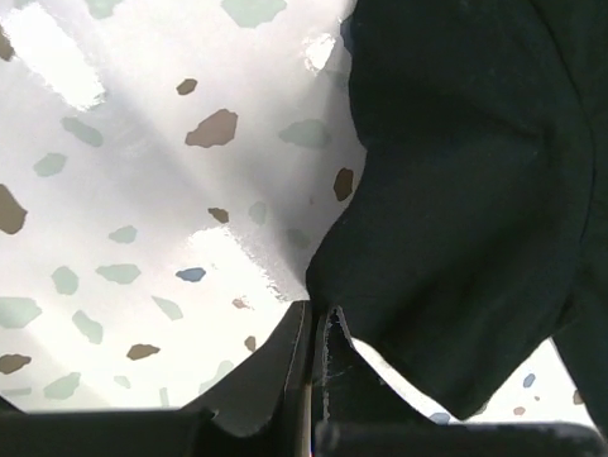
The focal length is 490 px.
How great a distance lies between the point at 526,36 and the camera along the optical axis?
7.39 inches

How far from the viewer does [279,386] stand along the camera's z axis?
3.38 inches

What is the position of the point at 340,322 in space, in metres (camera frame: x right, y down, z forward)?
(0.009, 0.024, 0.124)

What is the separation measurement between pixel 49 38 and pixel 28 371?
12.9cm

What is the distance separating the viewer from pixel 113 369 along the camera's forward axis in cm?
21.2

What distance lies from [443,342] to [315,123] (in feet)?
0.373

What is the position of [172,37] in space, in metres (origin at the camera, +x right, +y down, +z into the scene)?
(-0.045, -0.065, 0.173)

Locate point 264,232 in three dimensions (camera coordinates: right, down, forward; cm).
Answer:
(-1.6, 0.2, 20.4)

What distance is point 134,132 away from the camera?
18.1cm

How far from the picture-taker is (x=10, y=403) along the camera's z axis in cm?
20.9

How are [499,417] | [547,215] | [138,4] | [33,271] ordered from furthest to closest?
1. [499,417]
2. [547,215]
3. [33,271]
4. [138,4]

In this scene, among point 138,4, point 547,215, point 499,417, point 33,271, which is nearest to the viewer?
point 138,4

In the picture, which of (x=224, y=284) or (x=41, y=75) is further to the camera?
(x=224, y=284)

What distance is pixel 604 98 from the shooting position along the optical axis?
208 mm

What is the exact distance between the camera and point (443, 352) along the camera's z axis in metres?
0.222

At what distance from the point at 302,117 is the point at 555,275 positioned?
0.460ft

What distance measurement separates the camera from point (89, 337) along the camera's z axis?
0.673 ft

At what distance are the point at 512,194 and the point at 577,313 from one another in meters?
0.087

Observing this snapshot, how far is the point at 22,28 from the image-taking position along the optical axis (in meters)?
0.165

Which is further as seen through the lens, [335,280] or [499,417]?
[499,417]

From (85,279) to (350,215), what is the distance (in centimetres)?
10.7

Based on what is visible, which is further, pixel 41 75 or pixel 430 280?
pixel 430 280

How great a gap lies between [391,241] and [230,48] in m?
0.097
